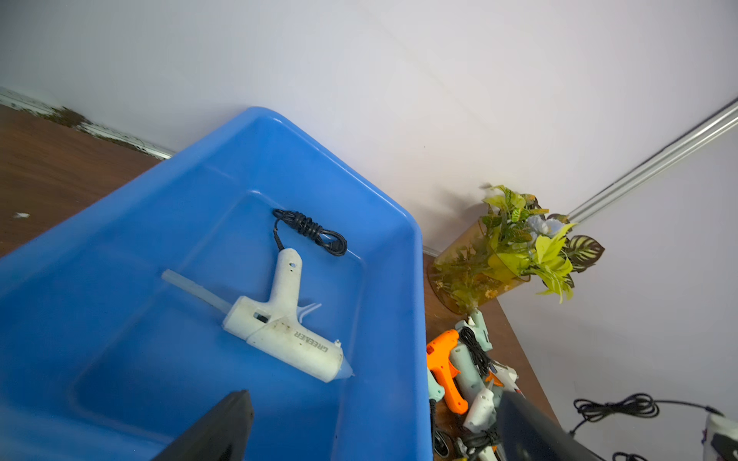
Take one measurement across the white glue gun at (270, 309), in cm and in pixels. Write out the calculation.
Physical size ≈ 11.5 cm
Endpoints: (245, 340), (301, 271)
Size in the image = sqrt((301 - 245)^2 + (340 - 271)^2) = 89 px
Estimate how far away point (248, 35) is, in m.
0.32
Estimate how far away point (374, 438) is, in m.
0.25
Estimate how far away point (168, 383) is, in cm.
23.7
